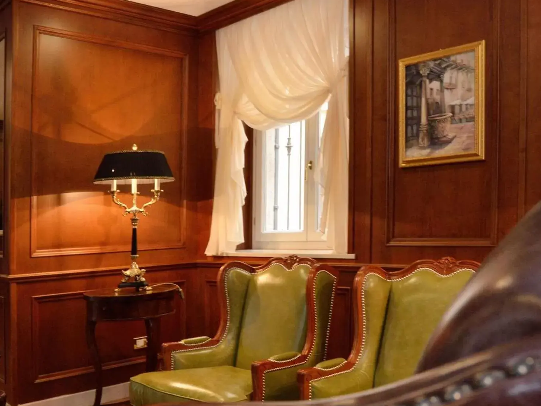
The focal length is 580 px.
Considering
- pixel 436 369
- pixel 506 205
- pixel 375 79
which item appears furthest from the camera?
pixel 375 79

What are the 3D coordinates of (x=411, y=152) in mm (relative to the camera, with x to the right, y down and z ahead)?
(714, -253, 3017)

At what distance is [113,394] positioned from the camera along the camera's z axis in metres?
3.67

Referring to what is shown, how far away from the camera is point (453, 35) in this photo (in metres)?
2.92

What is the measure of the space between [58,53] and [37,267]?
133 cm

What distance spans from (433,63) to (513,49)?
0.37 meters

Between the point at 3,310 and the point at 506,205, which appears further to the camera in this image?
the point at 3,310

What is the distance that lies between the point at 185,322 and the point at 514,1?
2796 mm

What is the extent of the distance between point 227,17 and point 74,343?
2.37 metres

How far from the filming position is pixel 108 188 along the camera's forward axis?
3.75 m

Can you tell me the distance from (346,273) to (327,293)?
54cm

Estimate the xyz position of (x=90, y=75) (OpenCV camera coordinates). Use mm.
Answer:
(-1162, -822, 3694)

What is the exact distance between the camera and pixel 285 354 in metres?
2.55

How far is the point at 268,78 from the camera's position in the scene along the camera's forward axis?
12.1ft

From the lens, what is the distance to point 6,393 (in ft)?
10.7

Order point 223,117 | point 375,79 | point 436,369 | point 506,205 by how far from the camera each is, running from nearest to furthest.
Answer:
point 436,369, point 506,205, point 375,79, point 223,117

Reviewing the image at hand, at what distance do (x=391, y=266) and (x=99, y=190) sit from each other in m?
1.91

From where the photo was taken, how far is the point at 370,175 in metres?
3.19

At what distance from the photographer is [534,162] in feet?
8.68

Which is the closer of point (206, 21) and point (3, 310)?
point (3, 310)

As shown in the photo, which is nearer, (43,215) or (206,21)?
(43,215)

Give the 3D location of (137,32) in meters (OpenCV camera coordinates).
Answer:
(-0.91, -1.16, 3.92)

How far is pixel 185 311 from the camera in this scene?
409 cm
